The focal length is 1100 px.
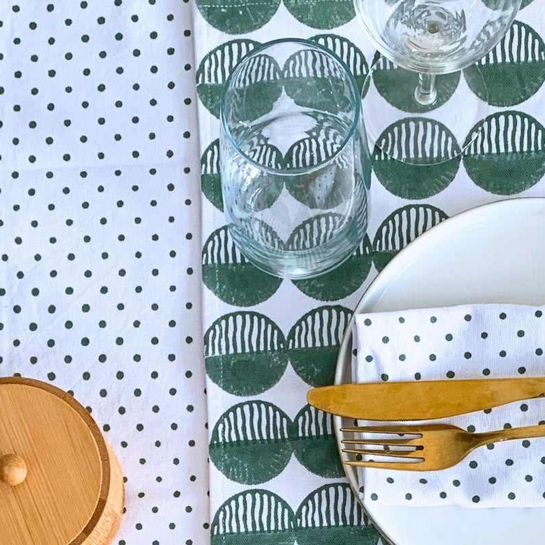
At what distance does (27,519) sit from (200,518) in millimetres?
112

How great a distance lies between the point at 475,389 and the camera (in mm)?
592

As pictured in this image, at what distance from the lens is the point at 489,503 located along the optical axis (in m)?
0.60

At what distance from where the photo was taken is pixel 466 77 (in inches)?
26.4

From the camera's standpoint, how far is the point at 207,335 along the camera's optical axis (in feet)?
2.14

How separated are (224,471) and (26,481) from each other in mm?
119

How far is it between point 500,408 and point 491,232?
0.10 meters

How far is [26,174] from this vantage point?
68 centimetres

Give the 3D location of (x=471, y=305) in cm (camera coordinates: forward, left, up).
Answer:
(62, -11, -2)

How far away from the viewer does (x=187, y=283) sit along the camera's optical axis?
665 millimetres

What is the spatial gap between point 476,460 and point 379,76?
0.78 feet

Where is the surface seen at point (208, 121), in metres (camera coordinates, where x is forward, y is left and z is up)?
(0.68, 0.04, 0.09)

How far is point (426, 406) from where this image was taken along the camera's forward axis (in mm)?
595

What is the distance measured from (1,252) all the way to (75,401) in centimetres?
14

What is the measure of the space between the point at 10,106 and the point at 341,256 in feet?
0.73

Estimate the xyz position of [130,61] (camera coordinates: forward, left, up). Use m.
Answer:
(0.69, 0.09, 0.13)

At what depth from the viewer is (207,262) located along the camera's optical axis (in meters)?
0.66

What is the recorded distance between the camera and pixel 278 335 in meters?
0.65
